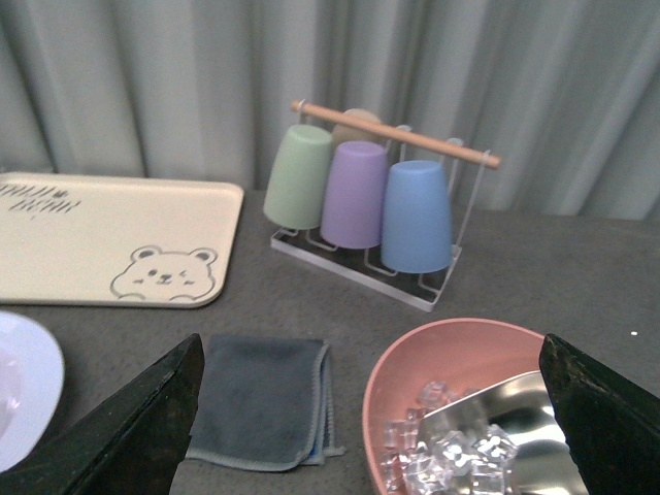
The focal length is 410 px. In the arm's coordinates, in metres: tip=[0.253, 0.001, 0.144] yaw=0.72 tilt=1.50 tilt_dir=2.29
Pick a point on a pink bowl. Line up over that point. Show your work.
Pink bowl: at (413, 361)
Where the gripper would land: below the picture
Gap right in the picture ≈ 0.069 m
Gap up in the picture ≈ 0.151 m
Picture right, in the arm's axes = (cos(yaw), sin(yaw)) = (cos(0.72), sin(0.72)) = (0.752, 0.659)
Picture up, in the arm's axes = (-sin(yaw), cos(yaw)) = (-0.659, 0.752)
Move = gap right × picture right + gap up × picture up = 0.069 × (0.752, 0.659) + 0.151 × (-0.659, 0.752) = (-0.048, 0.159) m
New position = tip + move = (0.253, 0.001) + (-0.048, 0.159) = (0.205, 0.160) m
Length of the move = √((-0.048)² + 0.159²) = 0.166 m
Lined up before the move (within 0.02 m)? 0.166 ≥ 0.02, so no
